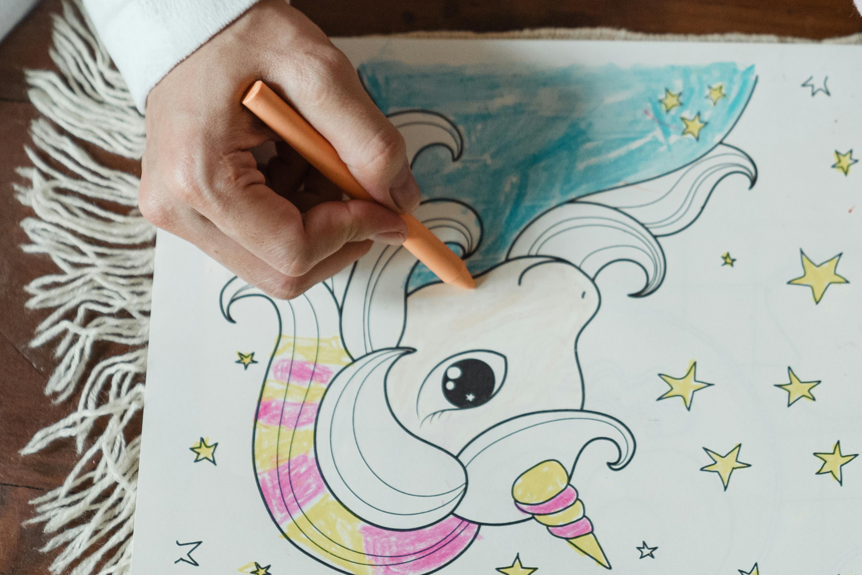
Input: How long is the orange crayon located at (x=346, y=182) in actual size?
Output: My estimate is 3.8 in.
